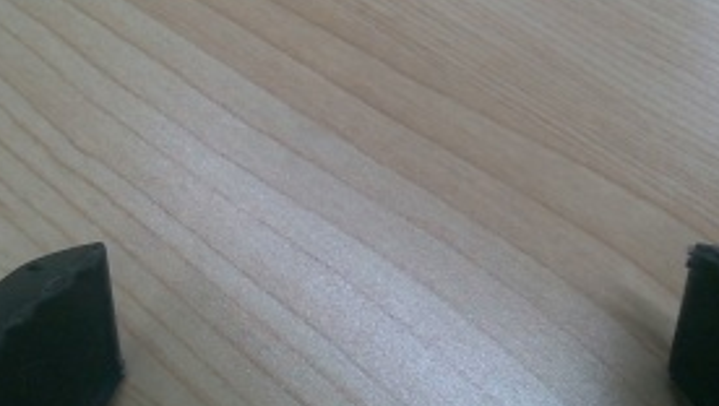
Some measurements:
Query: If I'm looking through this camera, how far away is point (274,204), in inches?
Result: 4.3 inches
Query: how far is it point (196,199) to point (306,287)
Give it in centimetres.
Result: 2.9 centimetres
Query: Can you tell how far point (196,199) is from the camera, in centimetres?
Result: 11.0 centimetres
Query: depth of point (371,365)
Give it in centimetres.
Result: 9.6 centimetres
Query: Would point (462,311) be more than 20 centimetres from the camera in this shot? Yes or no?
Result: No
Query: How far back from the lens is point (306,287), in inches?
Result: 4.0 inches
